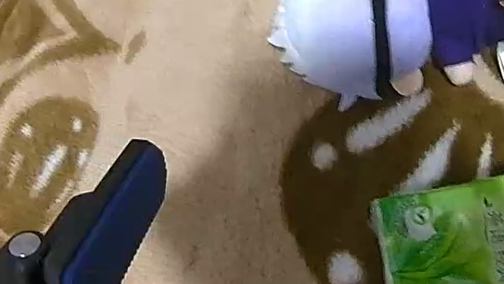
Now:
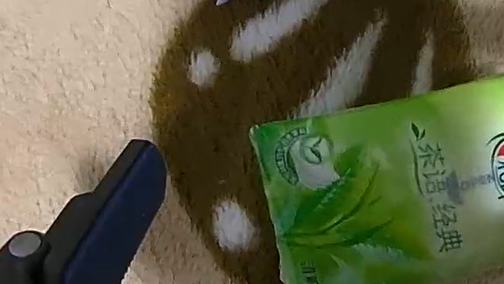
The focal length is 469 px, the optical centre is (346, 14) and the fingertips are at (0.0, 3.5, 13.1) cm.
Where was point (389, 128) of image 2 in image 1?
[469, 200]
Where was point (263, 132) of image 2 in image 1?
[386, 203]
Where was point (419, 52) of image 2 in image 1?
[481, 148]
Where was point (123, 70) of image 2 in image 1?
[257, 155]
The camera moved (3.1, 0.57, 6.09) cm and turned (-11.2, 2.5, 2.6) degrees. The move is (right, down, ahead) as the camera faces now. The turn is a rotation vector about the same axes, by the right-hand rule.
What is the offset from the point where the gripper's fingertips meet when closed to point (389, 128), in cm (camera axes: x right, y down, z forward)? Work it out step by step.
In image 1: (469, 200)
Lens distortion: too large to triangulate
Estimated depth ≈ 11.2 cm
Right of the camera = (x - centre x) · depth / focal length = (389 - 346) · 11.2 / 469 = 1.0 cm
Down from the camera = (y - centre y) · depth / focal length = (128 - 14) · 11.2 / 469 = 2.7 cm
Offset = (right, down, depth) - fingertips = (1.0, 2.7, 11.2) - (0.0, 3.5, 13.1) = (1.0, -0.8, -1.9) cm
Between the fingers? maybe
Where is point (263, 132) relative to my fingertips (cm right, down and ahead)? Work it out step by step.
In image 1: (386, 203)
Lens distortion: significant, but it mostly cancels in the depth
With the camera's turn undone = (386, 203) rotated by (11.2, -2.5, -2.6) degrees = (370, 101)
Shift in x = 370 - 263 = 107 px
Pixels from centre = 370 - 346 = 24 px
Depth = (focal length · move right - pixels from centre · move ahead) / shift = (469 · 3.1 - 24 · 6.09) / 107 = (1453.9 - 146.16) / 107 = 1307.74 / 107 = 12.2 cm
Right of the camera ≈ -2.2 cm
Down from the camera ≈ 3.2 cm
Offset = (right, down, depth) - fingertips = (-2.2, 3.2, 12.2) - (0.0, 3.5, 13.1) = (-2.2, -0.3, -0.9) cm
Between the fingers? maybe
